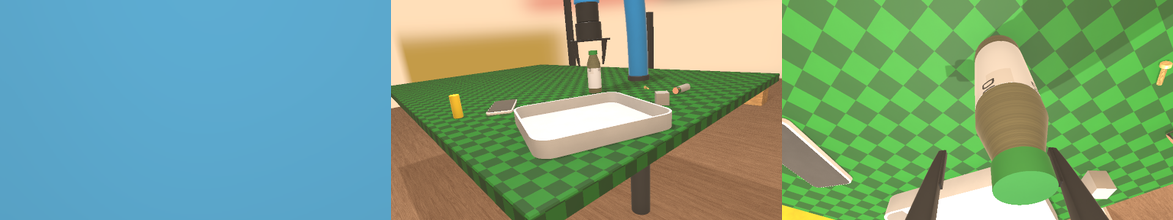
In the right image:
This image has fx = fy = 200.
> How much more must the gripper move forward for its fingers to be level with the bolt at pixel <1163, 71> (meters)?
0.090 meters from the fingertips.
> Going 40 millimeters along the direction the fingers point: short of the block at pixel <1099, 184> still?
yes
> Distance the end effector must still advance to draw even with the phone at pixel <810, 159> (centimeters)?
The phone at pixel <810, 159>: 8.4 centimeters.
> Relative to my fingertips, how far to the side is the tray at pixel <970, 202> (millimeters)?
Should be 26 millimeters left.
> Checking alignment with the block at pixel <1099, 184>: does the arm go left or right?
Confirmed: right.
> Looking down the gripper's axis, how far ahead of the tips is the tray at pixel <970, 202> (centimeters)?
The tray at pixel <970, 202> is 9.2 centimeters ahead.
